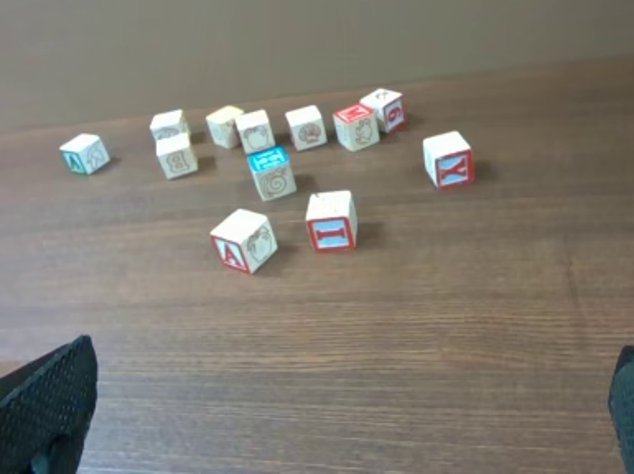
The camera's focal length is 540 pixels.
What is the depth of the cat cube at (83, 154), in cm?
55.3
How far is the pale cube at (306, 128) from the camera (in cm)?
50.0
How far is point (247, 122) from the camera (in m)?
0.506
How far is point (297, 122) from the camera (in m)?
0.495
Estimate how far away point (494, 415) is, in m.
0.251
